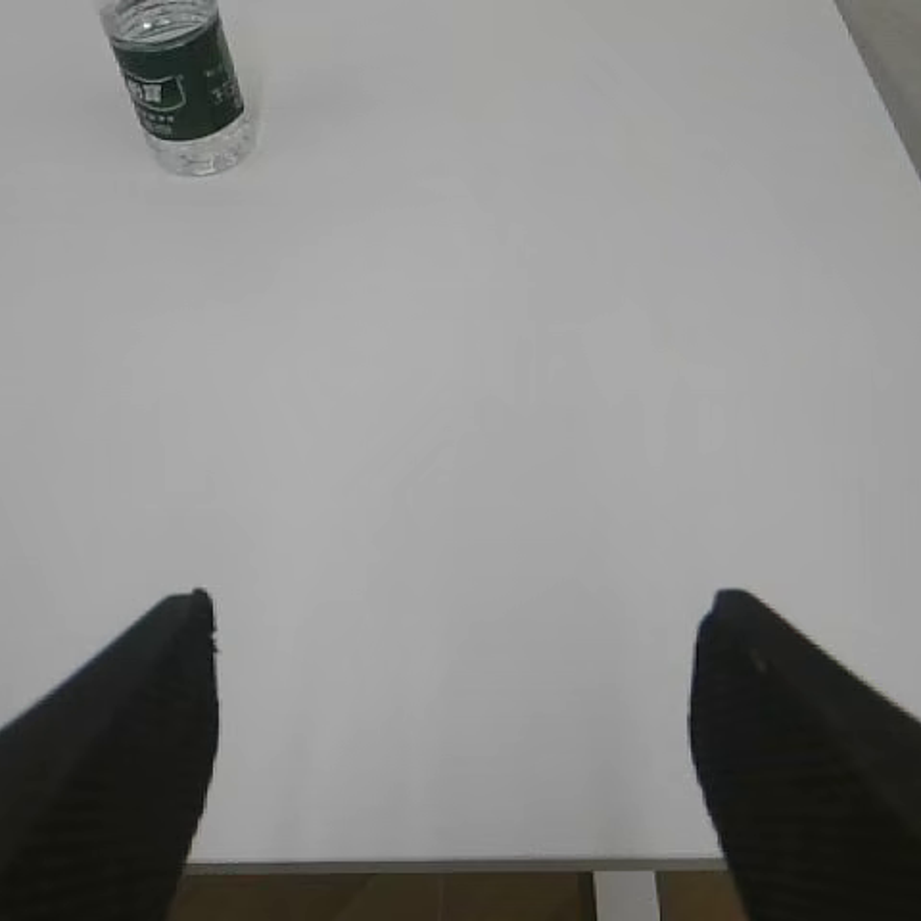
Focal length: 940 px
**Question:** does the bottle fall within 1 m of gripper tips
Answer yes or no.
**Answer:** yes

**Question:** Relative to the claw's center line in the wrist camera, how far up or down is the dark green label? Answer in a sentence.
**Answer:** Shift 0.030 m up to line up.

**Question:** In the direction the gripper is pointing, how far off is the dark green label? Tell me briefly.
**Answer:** 0.428 m more.

